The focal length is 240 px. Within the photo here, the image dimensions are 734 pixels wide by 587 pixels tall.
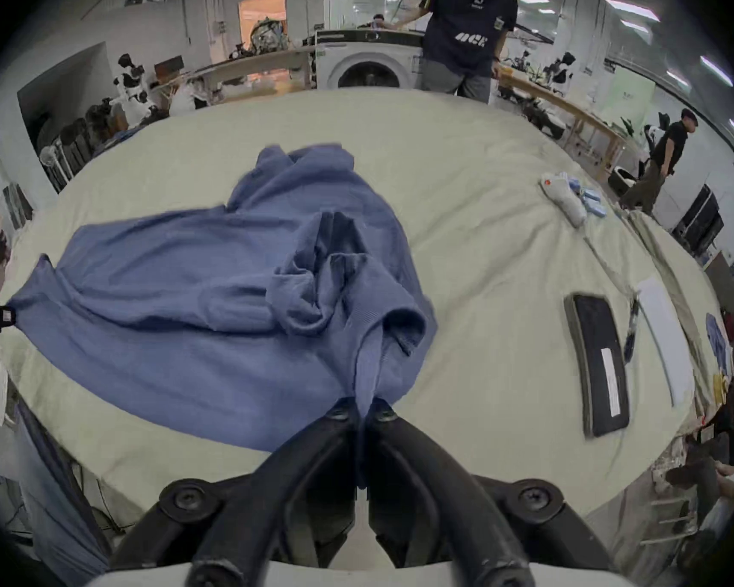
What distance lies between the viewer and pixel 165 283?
20.8 cm

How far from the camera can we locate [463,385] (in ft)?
0.59

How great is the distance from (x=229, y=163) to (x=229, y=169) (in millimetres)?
28

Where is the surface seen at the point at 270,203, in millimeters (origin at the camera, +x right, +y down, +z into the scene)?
(-115, -108, 264)

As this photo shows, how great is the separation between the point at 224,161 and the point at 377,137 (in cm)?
29.0

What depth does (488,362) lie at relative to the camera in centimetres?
18.9

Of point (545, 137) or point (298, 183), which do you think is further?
point (545, 137)

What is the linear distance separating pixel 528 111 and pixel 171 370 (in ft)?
15.04

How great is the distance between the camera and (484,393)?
0.18 metres

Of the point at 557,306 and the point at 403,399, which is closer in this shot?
the point at 403,399

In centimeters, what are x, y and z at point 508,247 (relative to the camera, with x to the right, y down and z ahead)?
(17.0, -5.5, 25.8)

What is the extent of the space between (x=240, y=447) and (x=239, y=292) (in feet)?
0.43

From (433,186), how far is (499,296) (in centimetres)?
18.3

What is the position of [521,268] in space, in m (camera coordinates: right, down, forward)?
(0.176, -0.029, 0.242)

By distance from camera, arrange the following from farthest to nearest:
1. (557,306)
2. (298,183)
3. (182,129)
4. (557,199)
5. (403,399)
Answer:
(182,129) → (557,199) → (298,183) → (557,306) → (403,399)

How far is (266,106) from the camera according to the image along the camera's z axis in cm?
55.6

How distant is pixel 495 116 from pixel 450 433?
36.31 inches

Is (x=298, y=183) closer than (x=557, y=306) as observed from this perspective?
No

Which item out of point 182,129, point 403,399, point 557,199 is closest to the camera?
point 403,399

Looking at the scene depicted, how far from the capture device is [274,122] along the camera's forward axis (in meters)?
0.46

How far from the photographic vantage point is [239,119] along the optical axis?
0.50 m

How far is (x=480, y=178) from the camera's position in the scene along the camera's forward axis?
33.9cm

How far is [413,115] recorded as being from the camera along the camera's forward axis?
19.41 inches
